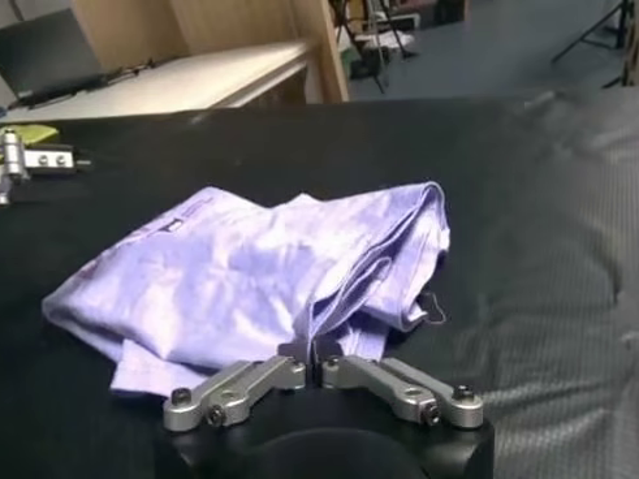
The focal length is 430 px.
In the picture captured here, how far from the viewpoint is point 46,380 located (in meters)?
0.30

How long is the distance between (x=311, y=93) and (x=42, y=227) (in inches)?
37.99

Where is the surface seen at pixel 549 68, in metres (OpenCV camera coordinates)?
(1.477, -1.100, 2.873)

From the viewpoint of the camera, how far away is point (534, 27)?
12.167 ft

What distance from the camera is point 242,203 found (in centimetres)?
39.5

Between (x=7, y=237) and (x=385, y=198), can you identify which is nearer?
(x=385, y=198)

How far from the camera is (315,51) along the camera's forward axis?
1267mm

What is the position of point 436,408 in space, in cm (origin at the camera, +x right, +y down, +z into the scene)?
(4.1, 6.0, 15.3)

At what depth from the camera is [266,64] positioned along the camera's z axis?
1117 mm

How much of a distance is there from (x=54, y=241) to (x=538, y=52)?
352.2 centimetres

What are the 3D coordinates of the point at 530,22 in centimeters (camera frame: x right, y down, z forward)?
(181.7, -187.3, 385.5)

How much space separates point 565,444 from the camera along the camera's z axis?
0.641ft

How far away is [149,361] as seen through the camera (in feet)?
0.84

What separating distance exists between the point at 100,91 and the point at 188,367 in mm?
1447

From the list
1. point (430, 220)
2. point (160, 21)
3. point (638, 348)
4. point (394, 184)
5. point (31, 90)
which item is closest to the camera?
point (638, 348)

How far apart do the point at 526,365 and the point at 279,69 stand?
106.0 cm

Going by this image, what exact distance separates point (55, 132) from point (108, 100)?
0.25 meters

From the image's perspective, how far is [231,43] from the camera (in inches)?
65.10

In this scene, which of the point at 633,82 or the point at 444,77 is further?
the point at 444,77

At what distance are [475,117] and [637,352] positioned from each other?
13.41 inches

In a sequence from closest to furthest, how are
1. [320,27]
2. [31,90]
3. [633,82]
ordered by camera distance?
[320,27], [633,82], [31,90]

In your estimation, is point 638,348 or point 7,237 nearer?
point 638,348

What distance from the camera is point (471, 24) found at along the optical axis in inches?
170.60
